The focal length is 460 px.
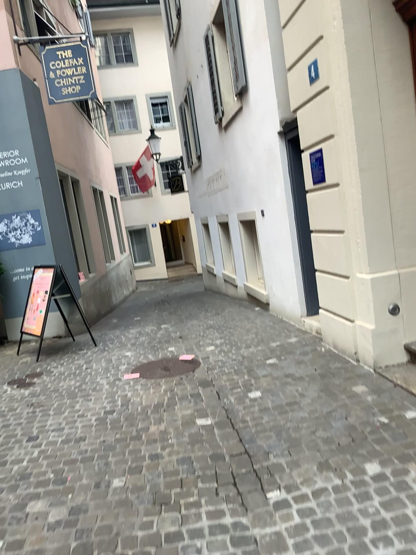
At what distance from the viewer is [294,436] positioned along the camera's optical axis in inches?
112

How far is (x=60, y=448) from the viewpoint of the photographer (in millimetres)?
3041

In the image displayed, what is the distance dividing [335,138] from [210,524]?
283 cm

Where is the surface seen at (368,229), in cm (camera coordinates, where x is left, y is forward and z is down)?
(-123, 353, -32)

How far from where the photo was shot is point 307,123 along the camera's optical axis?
401cm

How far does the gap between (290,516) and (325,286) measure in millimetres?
2364

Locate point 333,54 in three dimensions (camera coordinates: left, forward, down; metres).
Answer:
(-0.95, 3.45, -1.62)

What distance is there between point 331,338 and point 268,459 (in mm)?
1817

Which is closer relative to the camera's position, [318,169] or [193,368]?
[318,169]

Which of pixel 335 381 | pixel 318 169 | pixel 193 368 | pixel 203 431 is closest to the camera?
pixel 203 431

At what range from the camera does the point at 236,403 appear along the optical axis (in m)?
3.47

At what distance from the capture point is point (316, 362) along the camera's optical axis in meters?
4.00

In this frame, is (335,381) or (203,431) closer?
(203,431)

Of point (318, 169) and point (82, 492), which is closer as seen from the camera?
point (82, 492)

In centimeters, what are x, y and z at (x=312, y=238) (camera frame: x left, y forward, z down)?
(-99, 437, -31)

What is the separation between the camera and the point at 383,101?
135 inches

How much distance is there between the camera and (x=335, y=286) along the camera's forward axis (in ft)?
13.0

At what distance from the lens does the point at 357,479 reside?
7.71ft

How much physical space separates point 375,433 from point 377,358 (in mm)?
997

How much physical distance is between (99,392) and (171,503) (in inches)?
73.5

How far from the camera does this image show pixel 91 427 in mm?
3332

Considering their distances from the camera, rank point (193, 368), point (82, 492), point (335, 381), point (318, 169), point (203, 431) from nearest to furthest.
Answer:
point (82, 492)
point (203, 431)
point (335, 381)
point (318, 169)
point (193, 368)

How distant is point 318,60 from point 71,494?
11.5 ft
